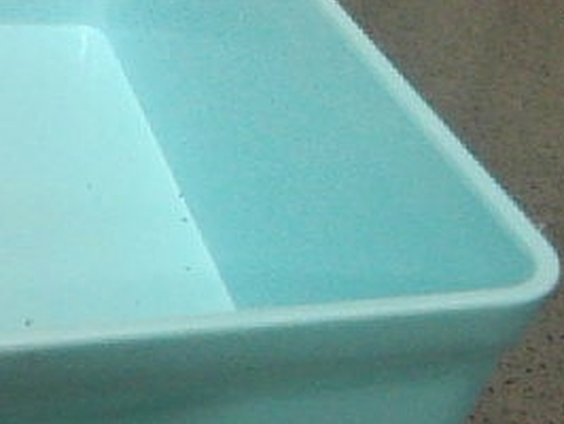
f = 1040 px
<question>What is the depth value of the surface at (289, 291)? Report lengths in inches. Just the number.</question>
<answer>10.9</answer>
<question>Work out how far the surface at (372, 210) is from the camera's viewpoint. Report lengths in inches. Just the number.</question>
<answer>9.2</answer>
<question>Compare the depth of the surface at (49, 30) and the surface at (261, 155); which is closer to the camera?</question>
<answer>surface at (261, 155)</answer>
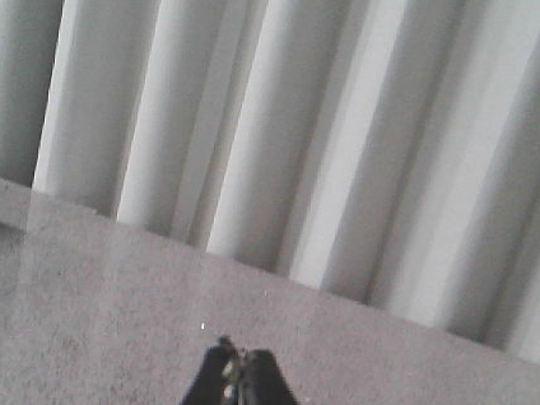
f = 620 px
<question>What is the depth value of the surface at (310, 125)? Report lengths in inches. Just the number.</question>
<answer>27.6</answer>
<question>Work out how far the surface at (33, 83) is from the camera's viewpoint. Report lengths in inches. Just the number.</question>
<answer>30.7</answer>
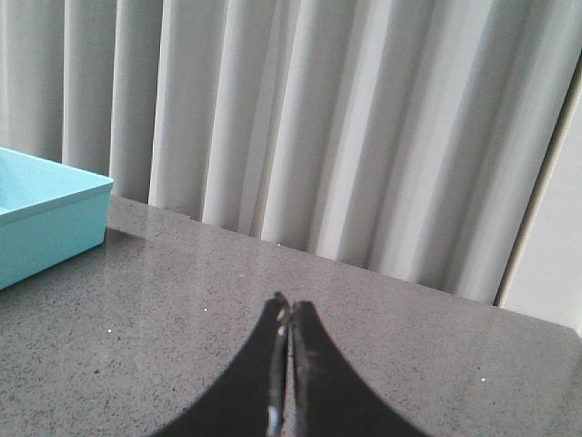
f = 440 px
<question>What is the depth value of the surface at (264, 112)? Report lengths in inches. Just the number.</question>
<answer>30.9</answer>
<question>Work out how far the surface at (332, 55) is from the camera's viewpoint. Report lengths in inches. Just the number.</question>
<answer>28.2</answer>
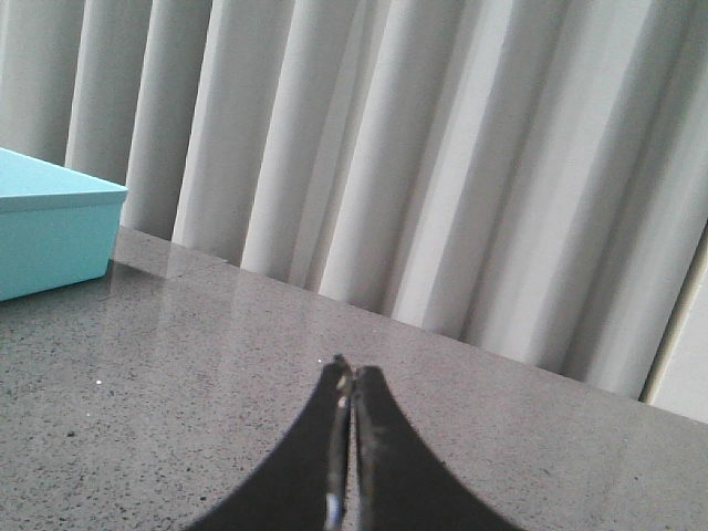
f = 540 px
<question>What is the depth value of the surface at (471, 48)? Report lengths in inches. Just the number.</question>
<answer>25.5</answer>
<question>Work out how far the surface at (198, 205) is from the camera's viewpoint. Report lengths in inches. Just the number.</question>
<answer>30.3</answer>
